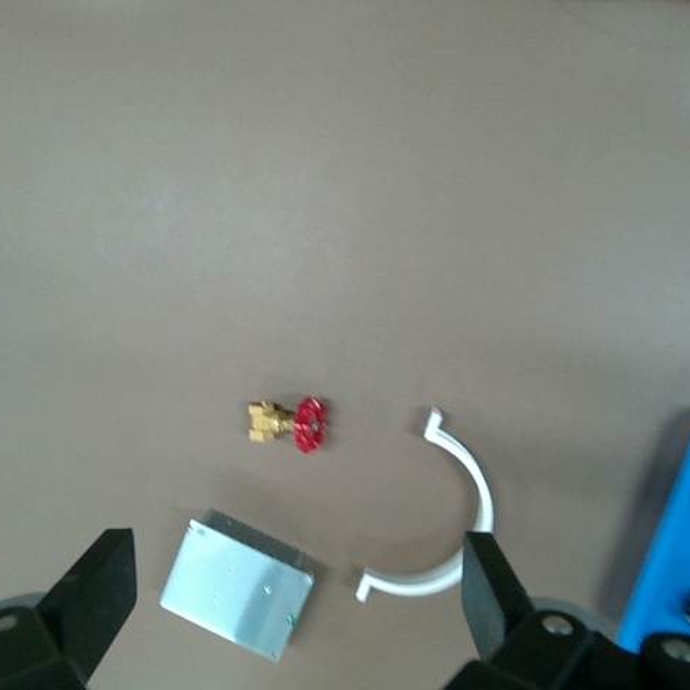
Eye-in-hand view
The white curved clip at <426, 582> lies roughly 409 millimeters from the fingertips.
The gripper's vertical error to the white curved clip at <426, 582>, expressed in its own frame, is 190 millimeters down.
